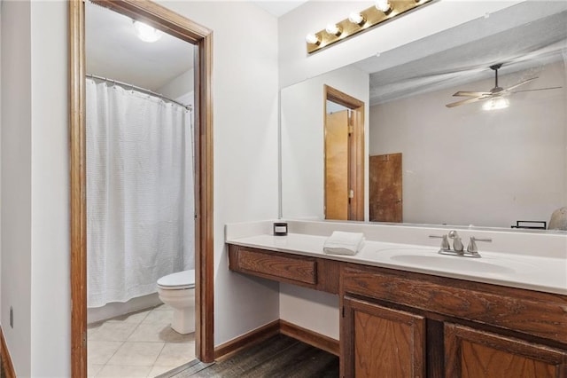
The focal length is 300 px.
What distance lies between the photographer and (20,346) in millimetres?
1445

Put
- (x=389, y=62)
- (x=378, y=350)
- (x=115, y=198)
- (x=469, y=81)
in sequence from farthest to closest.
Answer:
(x=115, y=198) → (x=389, y=62) → (x=469, y=81) → (x=378, y=350)

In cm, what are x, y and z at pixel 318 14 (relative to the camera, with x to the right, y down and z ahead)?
(25, -122, 209)

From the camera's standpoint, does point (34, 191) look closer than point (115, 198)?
Yes

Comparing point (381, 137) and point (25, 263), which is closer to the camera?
point (25, 263)

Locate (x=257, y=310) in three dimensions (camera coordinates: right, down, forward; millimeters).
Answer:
(-189, 874, 2148)

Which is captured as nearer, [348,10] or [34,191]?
[34,191]

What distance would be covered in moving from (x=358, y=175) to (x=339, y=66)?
0.74 metres

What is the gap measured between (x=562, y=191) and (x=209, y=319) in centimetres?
192

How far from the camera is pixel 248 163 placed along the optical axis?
212cm

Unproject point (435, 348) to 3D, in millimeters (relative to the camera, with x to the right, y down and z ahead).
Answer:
(564, 590, 1104)

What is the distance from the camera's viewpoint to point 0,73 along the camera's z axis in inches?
84.7

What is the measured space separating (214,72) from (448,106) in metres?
1.39

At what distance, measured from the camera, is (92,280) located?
7.62 feet

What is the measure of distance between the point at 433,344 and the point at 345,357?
1.30ft

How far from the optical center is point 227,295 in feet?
6.46

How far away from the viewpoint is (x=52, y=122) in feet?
4.29

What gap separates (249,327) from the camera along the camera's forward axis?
2092 mm

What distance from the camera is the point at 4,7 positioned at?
1957mm

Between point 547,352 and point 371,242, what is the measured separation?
0.92 metres

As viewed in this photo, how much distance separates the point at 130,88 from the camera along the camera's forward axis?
259 cm

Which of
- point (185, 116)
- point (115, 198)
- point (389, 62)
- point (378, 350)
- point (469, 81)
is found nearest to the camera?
point (378, 350)

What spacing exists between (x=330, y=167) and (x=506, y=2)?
124cm
